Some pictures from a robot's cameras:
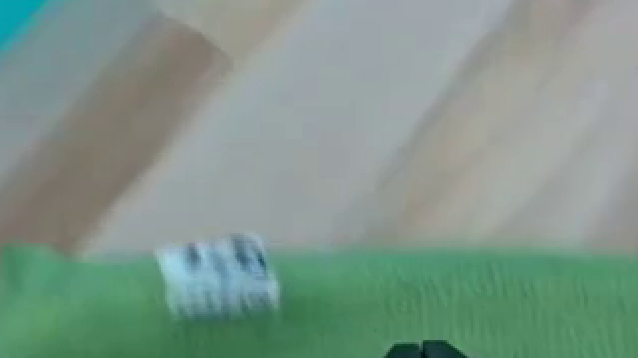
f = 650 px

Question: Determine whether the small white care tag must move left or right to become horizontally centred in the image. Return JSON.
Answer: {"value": "right"}

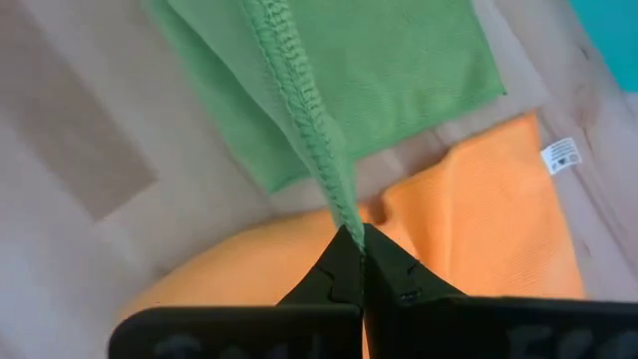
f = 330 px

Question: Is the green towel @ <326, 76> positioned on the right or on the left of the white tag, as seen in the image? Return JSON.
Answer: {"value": "left"}

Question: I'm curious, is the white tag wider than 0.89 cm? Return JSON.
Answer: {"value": true}

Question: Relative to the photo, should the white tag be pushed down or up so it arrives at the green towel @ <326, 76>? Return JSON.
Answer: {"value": "up"}

